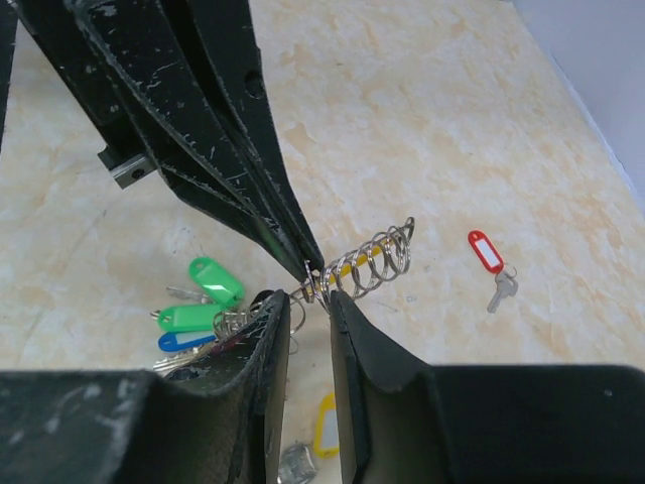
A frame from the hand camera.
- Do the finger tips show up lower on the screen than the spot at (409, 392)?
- no
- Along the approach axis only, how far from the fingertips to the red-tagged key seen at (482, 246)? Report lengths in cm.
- approx. 17.4 cm
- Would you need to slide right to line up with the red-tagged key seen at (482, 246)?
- yes
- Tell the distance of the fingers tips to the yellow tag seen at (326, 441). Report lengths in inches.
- approx. 6.7 in
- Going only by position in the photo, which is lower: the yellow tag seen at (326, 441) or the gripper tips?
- the yellow tag seen at (326, 441)
